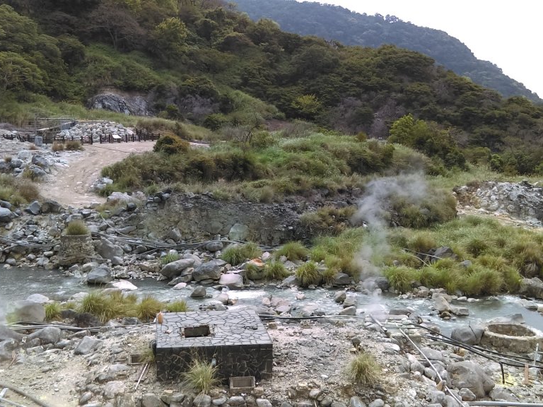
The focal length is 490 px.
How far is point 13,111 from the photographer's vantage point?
2333cm

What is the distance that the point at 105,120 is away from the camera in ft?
80.7

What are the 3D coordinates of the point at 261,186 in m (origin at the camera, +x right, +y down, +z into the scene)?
(-0.30, -0.49, 14.64)

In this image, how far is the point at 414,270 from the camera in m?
10.3

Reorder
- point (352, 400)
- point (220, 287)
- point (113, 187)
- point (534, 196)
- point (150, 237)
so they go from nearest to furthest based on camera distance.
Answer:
point (352, 400)
point (220, 287)
point (150, 237)
point (113, 187)
point (534, 196)

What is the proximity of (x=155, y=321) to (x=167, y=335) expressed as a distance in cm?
143

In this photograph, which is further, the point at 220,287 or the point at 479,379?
the point at 220,287

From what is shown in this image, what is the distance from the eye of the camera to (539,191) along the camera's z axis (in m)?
18.7

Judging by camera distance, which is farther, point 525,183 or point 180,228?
point 525,183

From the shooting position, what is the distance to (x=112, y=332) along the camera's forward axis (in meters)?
6.25

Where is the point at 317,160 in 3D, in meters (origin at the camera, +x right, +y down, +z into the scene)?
(1.67, -1.57, 17.76)

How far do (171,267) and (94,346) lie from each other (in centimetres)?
448

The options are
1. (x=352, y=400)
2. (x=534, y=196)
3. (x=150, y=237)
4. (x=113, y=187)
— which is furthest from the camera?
(x=534, y=196)

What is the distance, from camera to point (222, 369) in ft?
15.9

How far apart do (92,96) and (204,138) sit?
418 inches

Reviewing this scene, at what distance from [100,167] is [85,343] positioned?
11.4m

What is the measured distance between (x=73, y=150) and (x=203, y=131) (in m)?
8.06

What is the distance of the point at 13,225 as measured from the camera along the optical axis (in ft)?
38.7

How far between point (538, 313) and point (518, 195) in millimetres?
10667

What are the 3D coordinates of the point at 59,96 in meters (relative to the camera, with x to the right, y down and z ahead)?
(-12.10, -6.11, 28.43)

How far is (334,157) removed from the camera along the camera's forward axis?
18.7 metres

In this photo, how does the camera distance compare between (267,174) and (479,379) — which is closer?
(479,379)

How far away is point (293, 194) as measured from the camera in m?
14.8
